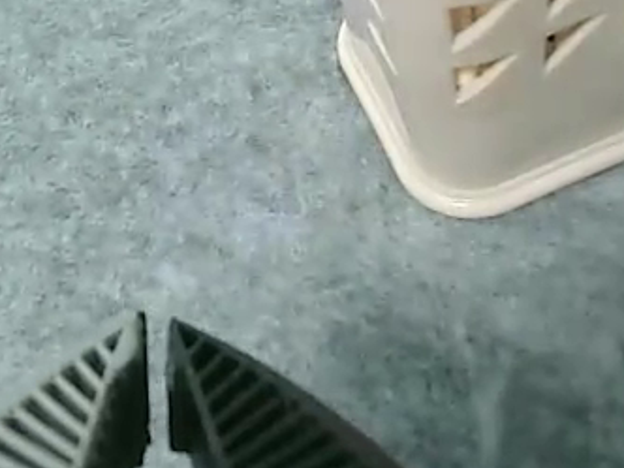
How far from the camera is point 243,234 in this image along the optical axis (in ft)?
0.597

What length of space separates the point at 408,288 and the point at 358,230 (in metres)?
0.016

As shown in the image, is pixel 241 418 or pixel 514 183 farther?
pixel 514 183

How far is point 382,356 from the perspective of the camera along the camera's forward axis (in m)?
0.166

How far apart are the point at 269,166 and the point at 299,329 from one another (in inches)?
1.50

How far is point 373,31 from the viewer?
0.505 ft

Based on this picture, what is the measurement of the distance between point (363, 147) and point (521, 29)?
58 mm

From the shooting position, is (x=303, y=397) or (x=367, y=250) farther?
(x=367, y=250)

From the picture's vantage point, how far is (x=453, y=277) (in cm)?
17.0

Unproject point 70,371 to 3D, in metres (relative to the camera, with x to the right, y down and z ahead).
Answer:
(-0.031, 0.018, 0.108)

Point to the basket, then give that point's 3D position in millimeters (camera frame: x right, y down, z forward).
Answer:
(530, 85), at (36, -25, 146)

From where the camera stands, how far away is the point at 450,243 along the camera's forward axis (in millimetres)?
173

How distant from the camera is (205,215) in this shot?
0.608 feet

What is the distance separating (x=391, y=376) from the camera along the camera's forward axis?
165mm

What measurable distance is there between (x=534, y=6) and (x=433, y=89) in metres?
0.022

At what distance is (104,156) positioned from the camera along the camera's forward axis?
0.197m

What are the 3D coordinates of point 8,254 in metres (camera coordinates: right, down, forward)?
(-0.069, 0.005, 0.190)
